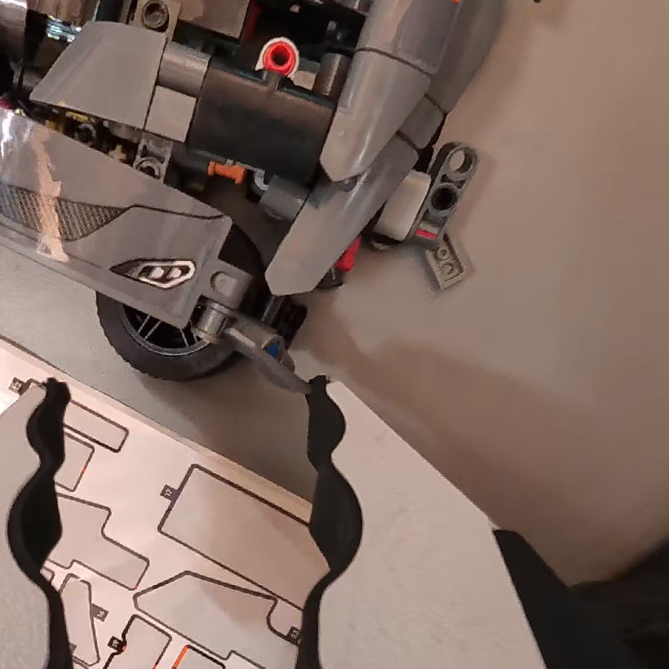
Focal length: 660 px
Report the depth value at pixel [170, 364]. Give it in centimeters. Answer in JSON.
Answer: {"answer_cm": 16.2}
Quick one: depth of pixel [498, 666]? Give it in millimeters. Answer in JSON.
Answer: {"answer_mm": 72}
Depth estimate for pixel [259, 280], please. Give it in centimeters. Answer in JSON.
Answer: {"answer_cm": 15.2}
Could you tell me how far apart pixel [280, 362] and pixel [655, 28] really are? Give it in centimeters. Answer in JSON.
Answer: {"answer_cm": 11.6}
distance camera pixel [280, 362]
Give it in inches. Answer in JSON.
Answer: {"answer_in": 5.8}
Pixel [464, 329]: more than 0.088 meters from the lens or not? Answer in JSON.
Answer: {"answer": true}
